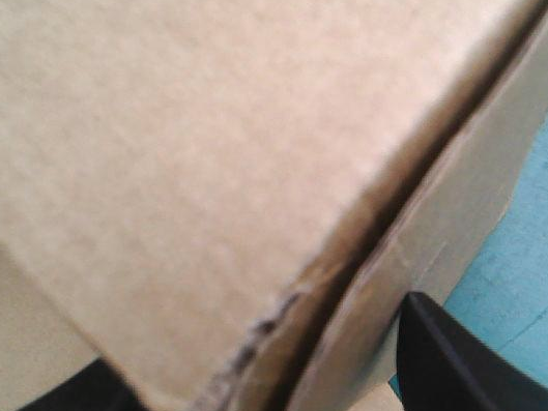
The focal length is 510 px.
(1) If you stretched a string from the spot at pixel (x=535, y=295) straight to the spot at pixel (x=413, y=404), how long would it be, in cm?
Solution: Around 14.6 centimeters
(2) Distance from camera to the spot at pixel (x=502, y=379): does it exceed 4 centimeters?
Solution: Yep
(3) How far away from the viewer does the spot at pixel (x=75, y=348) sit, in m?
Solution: Around 0.280 meters
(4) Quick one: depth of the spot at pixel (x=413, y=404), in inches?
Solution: Around 4.3 inches
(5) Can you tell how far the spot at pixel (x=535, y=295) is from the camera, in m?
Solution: Around 0.226 meters
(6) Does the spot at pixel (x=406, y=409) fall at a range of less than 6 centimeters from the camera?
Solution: Nope
